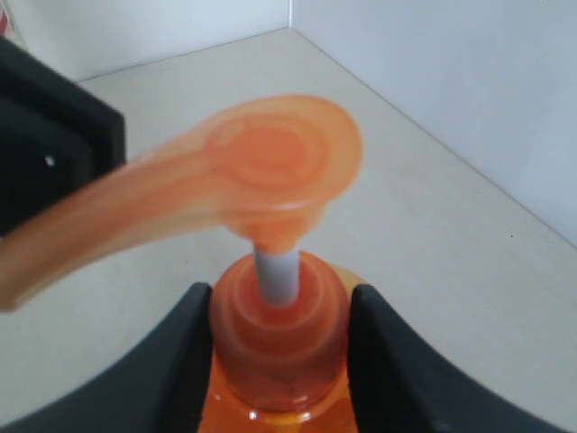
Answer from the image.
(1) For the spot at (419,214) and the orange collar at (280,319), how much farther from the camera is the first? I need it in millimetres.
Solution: Depth difference is 358 millimeters.
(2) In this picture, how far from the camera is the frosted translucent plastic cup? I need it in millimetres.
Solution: No frosted translucent plastic cup in view, so I can't say.
